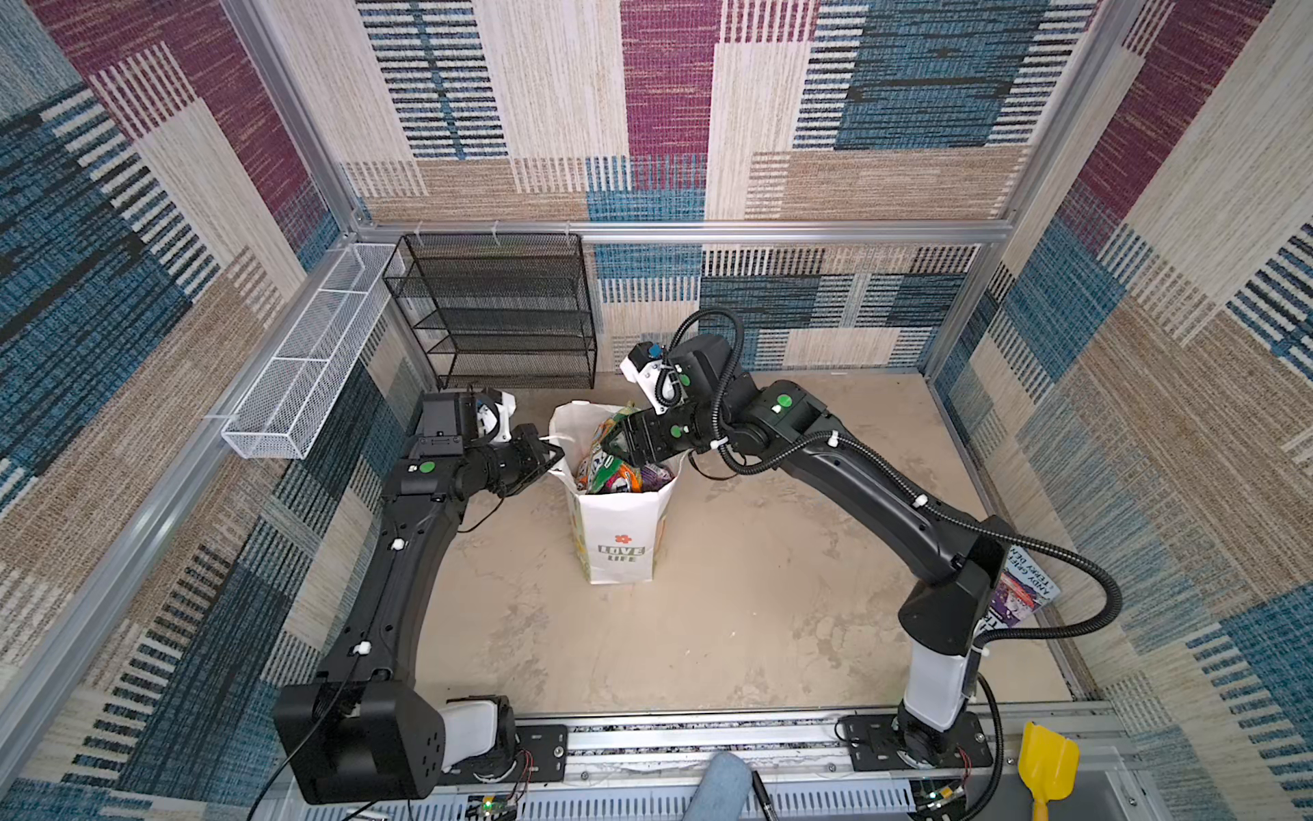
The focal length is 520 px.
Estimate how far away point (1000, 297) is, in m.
1.034
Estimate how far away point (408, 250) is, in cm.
95.3
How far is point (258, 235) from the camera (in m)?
0.738
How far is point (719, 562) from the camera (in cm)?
93.3
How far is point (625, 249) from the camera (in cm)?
102.9
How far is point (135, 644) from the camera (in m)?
0.553
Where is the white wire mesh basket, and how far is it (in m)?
(282, 415), 0.713 m
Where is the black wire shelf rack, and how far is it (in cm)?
(488, 310), 112.9 cm
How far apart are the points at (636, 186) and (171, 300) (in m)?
0.676
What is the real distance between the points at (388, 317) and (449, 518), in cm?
73.1
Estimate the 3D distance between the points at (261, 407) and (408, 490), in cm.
33.3
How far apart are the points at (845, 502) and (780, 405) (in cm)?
11.5
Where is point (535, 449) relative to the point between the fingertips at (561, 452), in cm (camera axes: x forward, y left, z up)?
-10.2, 1.5, 0.9
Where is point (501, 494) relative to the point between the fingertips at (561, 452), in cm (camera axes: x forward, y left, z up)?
-6.6, 7.1, -5.6
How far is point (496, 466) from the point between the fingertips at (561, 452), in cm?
14.5
